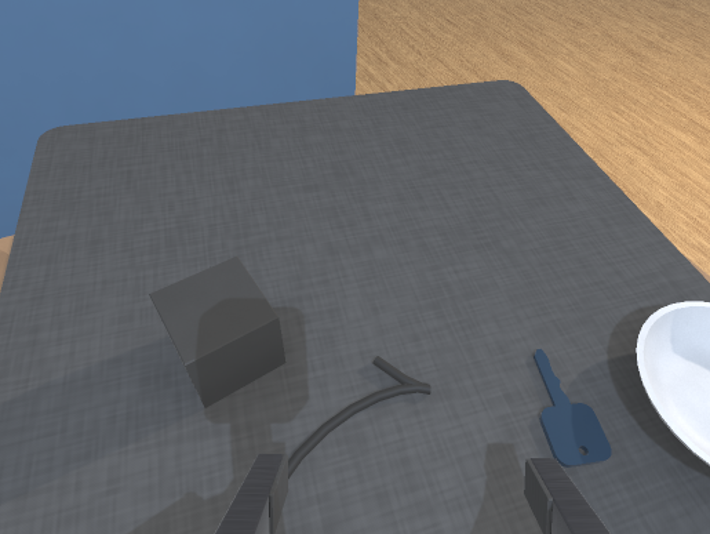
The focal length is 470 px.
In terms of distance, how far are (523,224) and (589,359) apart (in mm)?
92

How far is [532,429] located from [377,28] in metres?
2.267

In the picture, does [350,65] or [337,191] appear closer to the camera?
[337,191]

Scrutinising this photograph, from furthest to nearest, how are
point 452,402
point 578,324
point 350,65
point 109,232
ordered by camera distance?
point 350,65 > point 109,232 > point 578,324 > point 452,402

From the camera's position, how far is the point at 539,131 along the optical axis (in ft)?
1.148

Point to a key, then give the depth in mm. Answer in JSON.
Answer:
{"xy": [570, 424], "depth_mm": 204}

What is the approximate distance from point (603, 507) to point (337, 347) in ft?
0.418

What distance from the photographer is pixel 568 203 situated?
0.982 feet

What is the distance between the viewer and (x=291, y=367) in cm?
22.0

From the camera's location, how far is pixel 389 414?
0.207m

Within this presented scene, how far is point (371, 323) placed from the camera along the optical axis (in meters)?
0.237

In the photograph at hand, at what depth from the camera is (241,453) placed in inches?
7.70

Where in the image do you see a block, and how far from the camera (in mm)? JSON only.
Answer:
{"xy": [221, 329], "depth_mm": 187}

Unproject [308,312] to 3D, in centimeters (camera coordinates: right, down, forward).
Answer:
(-2.3, 2.3, 24.0)

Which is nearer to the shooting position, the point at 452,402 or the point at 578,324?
the point at 452,402

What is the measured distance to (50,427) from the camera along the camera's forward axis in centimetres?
20.0

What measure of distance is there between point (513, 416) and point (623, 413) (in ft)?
0.167

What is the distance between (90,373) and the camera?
0.708 feet

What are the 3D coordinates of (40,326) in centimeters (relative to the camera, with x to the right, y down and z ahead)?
(-14.8, 2.8, 23.0)
